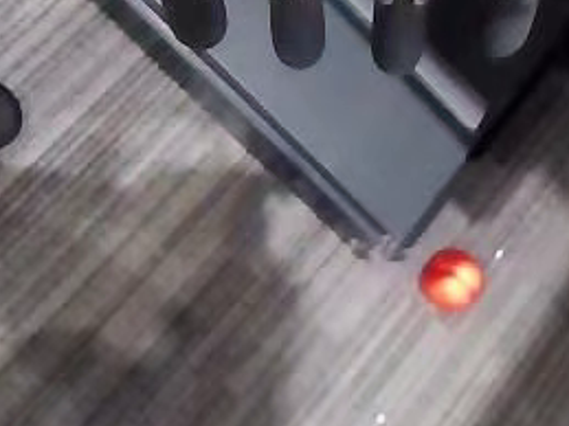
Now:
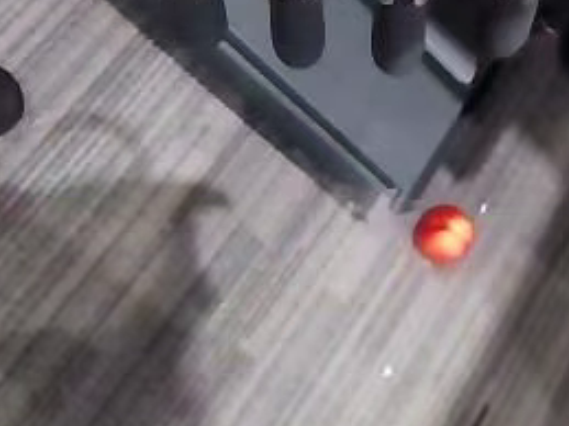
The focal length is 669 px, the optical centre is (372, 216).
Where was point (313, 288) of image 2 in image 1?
[307, 325]
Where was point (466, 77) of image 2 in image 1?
[473, 122]
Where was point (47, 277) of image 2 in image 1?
[32, 297]
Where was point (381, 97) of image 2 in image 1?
[380, 137]
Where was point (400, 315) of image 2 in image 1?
[400, 359]
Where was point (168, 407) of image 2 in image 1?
out of view
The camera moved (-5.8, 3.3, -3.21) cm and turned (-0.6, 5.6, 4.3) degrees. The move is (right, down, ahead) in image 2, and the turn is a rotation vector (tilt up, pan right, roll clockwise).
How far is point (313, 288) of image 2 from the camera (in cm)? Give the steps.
Match in image 1: (307, 325)
Lens distortion: small
Corrected for the turn = (307, 325) rotated by (0.6, -5.6, -4.3) degrees = (249, 326)
Shift in x = 249 - 313 = -64 px
Pixels from centre = 249 - 372 = -123 px
Depth = (focal length * move right - pixels from centre * move ahead) / shift = (669 * (-5.8) - (-123) * (-3.21)) / (-64) = (-3880.2 - 394.83) / (-64) = -4275.03 / (-64) = 66.8 cm
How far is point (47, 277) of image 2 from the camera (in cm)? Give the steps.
Match in image 1: (32, 297)
Lens distortion: small
Corrected for the turn = (32, 297) rotated by (0.6, -5.6, -4.3) degrees = (-47, 323)
Shift in x = -47 - 47 = -94 px
Pixels from centre = -47 - 372 = -419 px
Depth = (focal length * move right - pixels from centre * move ahead) / shift = (669 * (-5.8) - (-419) * (-3.21)) / (-94) = (-3880.2 - 1344.99) / (-94) = -5225.19 / (-94) = 55.6 cm
